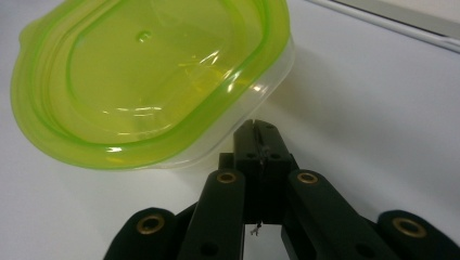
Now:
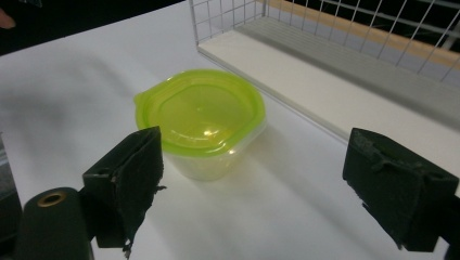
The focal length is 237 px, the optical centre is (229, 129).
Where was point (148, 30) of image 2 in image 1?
out of view
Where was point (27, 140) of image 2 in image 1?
out of view
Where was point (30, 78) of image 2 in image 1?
out of view
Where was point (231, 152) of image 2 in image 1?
moved
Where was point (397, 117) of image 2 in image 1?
out of view
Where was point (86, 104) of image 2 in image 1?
out of view
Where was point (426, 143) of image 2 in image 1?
out of view
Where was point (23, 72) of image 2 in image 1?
out of view
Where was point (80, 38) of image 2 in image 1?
out of view
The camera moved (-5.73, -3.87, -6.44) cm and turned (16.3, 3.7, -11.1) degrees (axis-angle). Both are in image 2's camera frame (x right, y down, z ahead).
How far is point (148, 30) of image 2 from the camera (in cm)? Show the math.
In image 1: out of view, so can't triangulate
Depth by eye ≈ 44.0 cm
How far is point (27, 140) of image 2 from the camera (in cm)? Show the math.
In image 1: out of view, so can't triangulate
Depth by eye ≈ 26.1 cm
